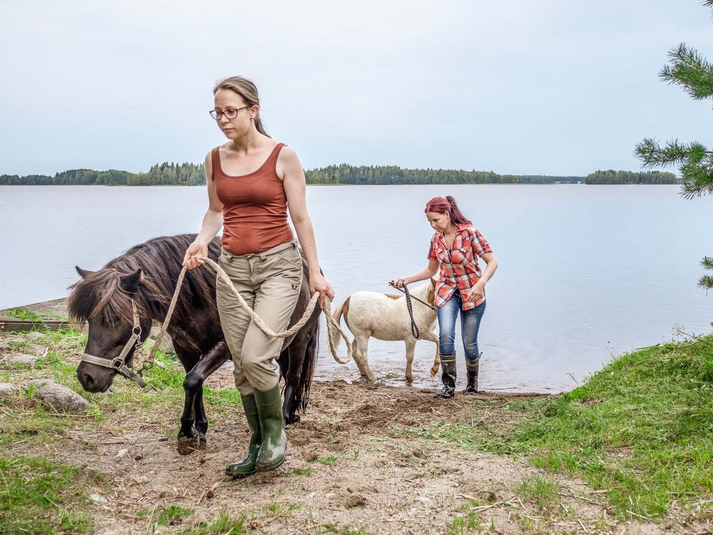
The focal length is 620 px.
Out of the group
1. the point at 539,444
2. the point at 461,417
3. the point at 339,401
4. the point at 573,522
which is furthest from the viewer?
the point at 339,401

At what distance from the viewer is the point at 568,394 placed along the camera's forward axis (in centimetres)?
632

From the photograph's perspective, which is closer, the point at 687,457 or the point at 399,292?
the point at 687,457

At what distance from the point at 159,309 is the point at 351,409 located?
9.23 ft

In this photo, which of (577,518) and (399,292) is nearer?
(577,518)

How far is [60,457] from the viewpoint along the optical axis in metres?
4.41

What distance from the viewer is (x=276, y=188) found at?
3830mm

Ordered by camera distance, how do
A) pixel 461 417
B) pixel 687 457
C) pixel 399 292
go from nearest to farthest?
pixel 687 457 → pixel 461 417 → pixel 399 292

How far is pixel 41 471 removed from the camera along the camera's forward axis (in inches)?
157

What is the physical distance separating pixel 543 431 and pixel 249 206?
9.96 ft

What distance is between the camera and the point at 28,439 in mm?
4640

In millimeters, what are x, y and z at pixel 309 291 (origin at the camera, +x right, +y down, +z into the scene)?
(-379, 195, 5117)

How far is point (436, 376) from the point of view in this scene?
9.39 meters

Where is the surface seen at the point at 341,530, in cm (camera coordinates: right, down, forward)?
(-8, 138, 326)

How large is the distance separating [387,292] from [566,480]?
39.4 ft

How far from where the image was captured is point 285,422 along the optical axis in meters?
5.67

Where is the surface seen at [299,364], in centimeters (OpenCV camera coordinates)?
(-51, 87, 556)

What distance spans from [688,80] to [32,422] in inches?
299

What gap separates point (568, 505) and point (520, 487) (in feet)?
1.10

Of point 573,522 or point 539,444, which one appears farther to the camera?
point 539,444

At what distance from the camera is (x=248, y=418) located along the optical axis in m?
4.18

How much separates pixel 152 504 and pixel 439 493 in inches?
67.5

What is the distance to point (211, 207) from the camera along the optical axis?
4.33 m
